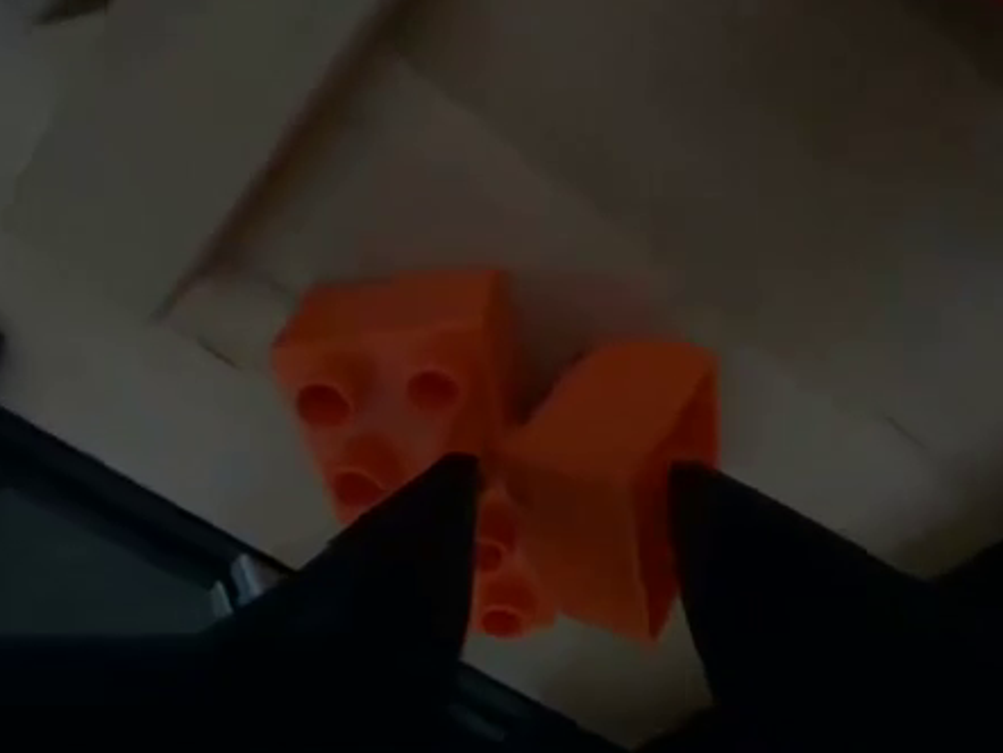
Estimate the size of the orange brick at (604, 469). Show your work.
True size ~ 4.3 cm
Edge pixels: (562, 611), (644, 340)
Size in pixels = sqrt((644 - 562)**2 + (611 - 340)**2) = 283 px
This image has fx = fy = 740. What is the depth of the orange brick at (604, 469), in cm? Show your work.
Depth = focal length * true size / size in pixels = 740 * 4.3 / 283 = 11.2 cm
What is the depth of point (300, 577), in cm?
6.8
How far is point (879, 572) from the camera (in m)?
0.07
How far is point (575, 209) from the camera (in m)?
0.10
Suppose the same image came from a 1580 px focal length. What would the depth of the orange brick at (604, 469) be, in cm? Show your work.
Depth = focal length * true size / size in pixels = 1580 * 4.3 / 283 = 24.0 cm
